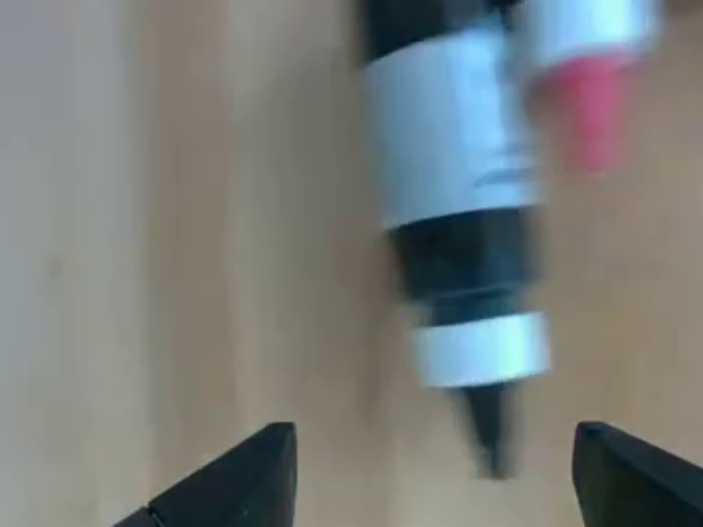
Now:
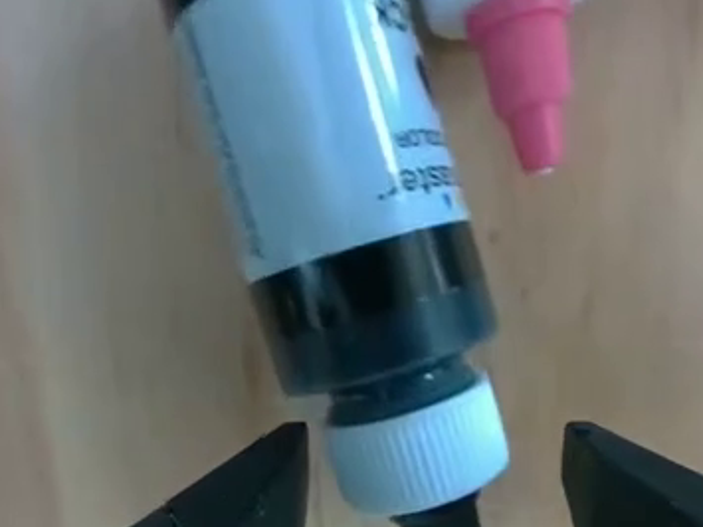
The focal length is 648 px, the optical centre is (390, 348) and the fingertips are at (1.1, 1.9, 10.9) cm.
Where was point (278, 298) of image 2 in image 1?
[404, 239]
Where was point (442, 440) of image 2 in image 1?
[495, 342]
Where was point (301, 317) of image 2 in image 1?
[417, 252]
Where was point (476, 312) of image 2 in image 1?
[527, 263]
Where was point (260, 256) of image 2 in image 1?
[405, 219]
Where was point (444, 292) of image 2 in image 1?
[508, 248]
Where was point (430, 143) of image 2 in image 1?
[511, 155]
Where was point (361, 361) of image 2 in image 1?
[451, 283]
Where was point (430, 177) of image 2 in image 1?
[509, 176]
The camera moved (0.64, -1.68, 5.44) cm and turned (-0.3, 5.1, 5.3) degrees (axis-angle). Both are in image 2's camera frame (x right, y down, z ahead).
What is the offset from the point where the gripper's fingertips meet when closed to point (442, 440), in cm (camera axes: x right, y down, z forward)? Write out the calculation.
Same point in image 1: (495, 342)
Lens distortion: small
Without the rotation = (495, 342) rotated by (0.3, -5.1, -5.3) degrees = (435, 332)
Parallax in y = 332 - 440 = -108 px
Pixels from centre = 332 - 348 = -16 px
Depth = (focal length * move down - pixels from centre * move ahead) / parallax = (648 * (-1.68) - (-16) * 5.44) / (-108) = (-1088.64 - (-87.04)) / (-108) = -1001.6 / (-108) = 9.3 cm
Right of the camera = (x - centre x) * depth / focal length = (442 - 390) * 9.3 / 648 = 0.7 cm
Down from the camera = (y - centre y) * depth / focal length = (440 - 348) * 9.3 / 648 = 1.3 cm
Offset = (right, down, depth) - fingertips = (0.7, 1.3, 9.3) - (1.1, 1.9, 10.9) = (-0.4, -0.6, -1.6) cm
Between the fingers? maybe
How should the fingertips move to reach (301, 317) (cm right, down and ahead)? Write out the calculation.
Same point in image 1: (417, 252)
Lens distortion: small
Without the rotation = (417, 252) rotated by (0.3, -5.1, -5.3) degrees = (350, 249)
Parallax in y = 249 - 317 = -68 px
Pixels from centre = 249 - 348 = -99 px
Depth = (focal length * move down - pixels from centre * move ahead) / parallax = (648 * (-1.68) - (-99) * 5.44) / (-68) = (-1088.64 - (-538.56)) / (-68) = -550.08 / (-68) = 8.1 cm
Right of the camera = (x - centre x) * depth / focal length = (301 - 390) * 8.1 / 648 = -1.1 cm
Down from the camera = (y - centre y) * depth / focal length = (317 - 348) * 8.1 / 648 = -0.4 cm
Offset = (right, down, depth) - fingertips = (-1.1, -0.4, 8.1) - (1.1, 1.9, 10.9) = (-2.2, -2.3, -2.8) cm
Between the fingers? no
